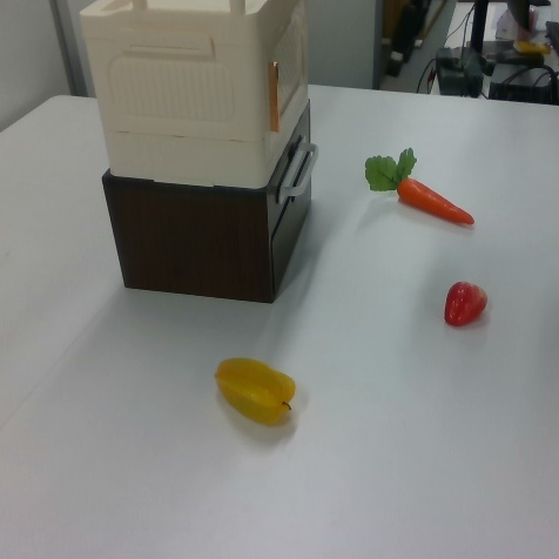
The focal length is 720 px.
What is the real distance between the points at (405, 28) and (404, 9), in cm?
2.5
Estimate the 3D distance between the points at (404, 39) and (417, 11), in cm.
12.9
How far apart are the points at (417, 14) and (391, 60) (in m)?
0.078
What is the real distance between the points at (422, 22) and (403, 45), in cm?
5.4
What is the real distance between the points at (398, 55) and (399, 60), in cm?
0.7
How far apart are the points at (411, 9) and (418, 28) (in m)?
0.046
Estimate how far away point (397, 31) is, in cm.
102.7
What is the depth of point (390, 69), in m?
1.073
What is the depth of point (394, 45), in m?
1.036
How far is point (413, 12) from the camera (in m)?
1.012
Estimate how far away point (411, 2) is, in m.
1.034
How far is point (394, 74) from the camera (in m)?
1.081
